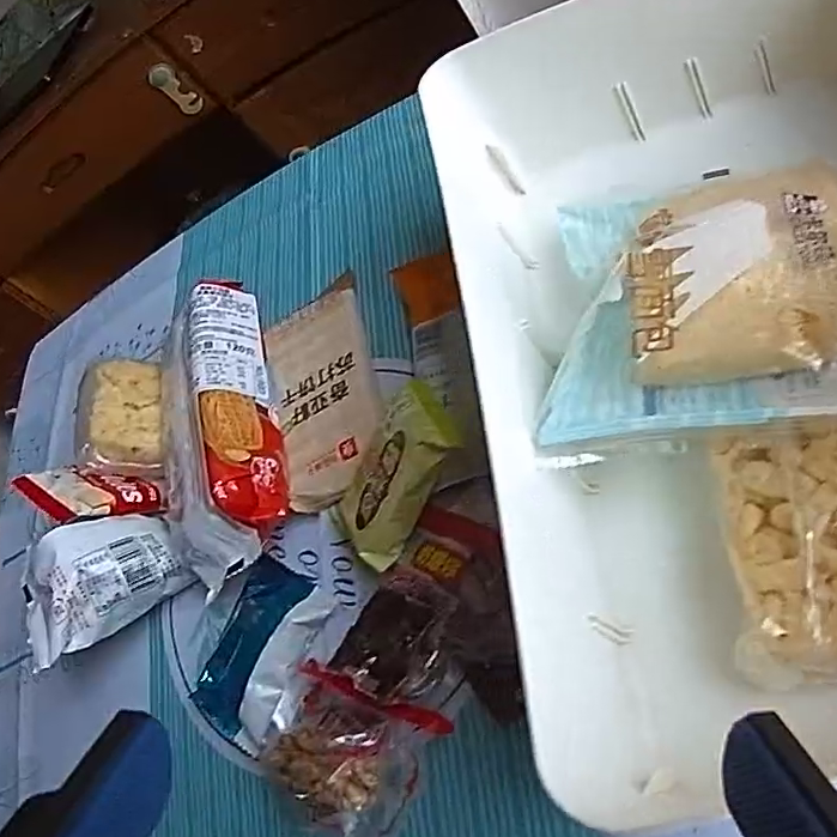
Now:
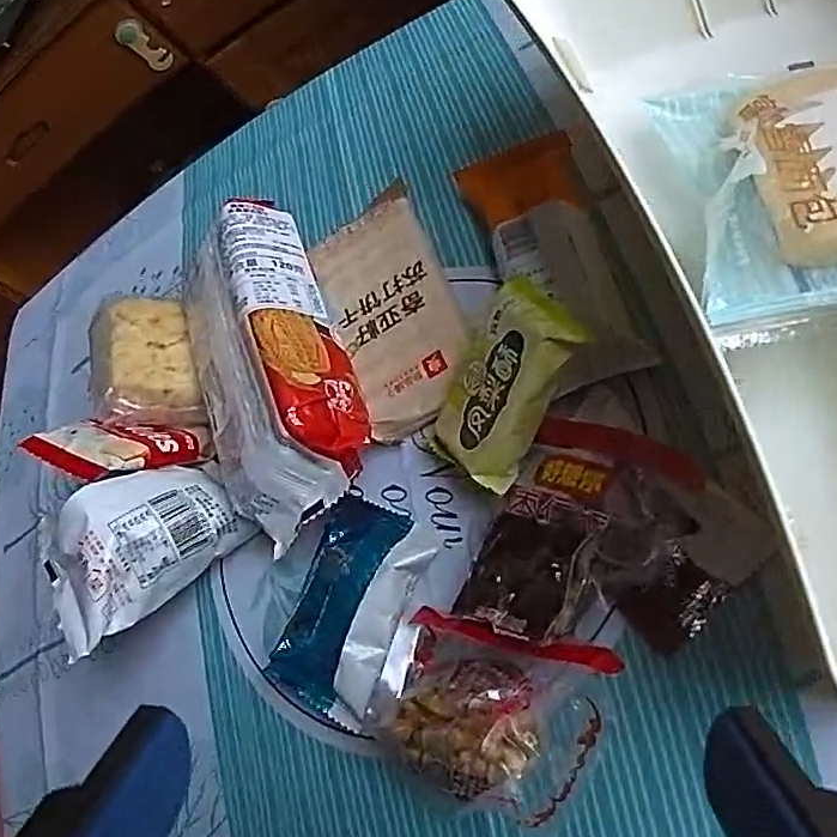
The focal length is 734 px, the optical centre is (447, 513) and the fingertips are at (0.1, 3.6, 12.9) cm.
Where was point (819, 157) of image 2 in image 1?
[677, 283]
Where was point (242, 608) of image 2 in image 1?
[183, 641]
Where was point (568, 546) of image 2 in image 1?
[421, 622]
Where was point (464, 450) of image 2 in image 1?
[356, 530]
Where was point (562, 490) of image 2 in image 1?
[428, 572]
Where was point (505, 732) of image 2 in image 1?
[351, 771]
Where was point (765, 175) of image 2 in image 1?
[620, 301]
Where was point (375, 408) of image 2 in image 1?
[296, 483]
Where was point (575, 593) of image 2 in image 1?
[423, 663]
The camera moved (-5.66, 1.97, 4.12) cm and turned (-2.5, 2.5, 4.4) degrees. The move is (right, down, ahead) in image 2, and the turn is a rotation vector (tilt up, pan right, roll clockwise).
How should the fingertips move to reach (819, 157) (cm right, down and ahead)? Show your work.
Same point in image 1: (677, 283)
Lens distortion: too large to triangulate
Estimated depth ≈ 19.2 cm
Right of the camera ≈ 11.9 cm
Down from the camera ≈ -11.4 cm
Offset = (right, down, depth) - fingertips = (11.9, -11.4, 19.2) - (0.1, 3.6, 12.9) = (11.8, -15.0, 6.3) cm
Would closing now pinch that exact spot? no
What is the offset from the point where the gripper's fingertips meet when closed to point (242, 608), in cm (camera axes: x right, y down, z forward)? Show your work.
Same point in image 1: (183, 641)
Lens distortion: too large to triangulate
Estimated depth ≈ 31.2 cm
Right of the camera ≈ -9.0 cm
Down from the camera ≈ 4.2 cm
Offset = (right, down, depth) - fingertips = (-9.0, 4.2, 31.2) - (0.1, 3.6, 12.9) = (-9.1, 0.6, 18.3) cm
Would closing now pinch that exact spot? no
